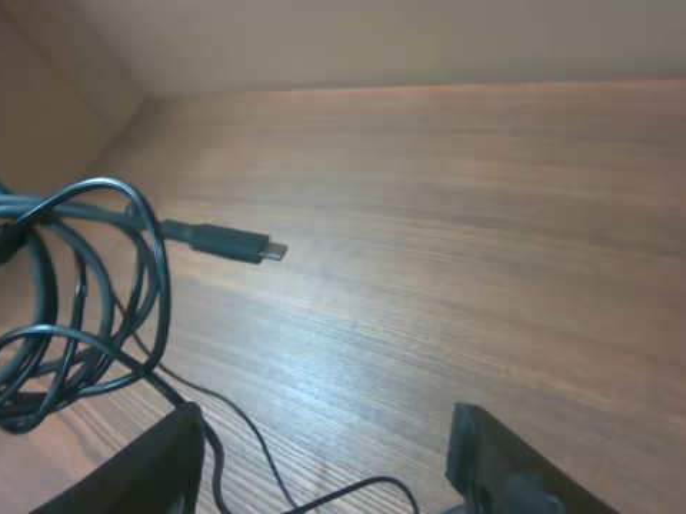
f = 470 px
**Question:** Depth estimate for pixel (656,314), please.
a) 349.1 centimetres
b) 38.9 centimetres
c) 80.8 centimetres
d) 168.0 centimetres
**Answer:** b

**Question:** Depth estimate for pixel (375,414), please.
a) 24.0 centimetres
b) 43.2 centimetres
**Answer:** b

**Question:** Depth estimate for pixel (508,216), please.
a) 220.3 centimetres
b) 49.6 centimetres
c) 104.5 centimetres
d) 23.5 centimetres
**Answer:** b

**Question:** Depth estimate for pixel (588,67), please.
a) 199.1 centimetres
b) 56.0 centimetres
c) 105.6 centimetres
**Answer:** b

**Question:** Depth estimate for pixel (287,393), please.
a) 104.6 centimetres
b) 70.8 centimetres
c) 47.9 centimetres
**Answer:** c

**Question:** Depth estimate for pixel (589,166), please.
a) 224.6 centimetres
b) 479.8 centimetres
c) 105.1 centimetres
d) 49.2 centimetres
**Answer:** d

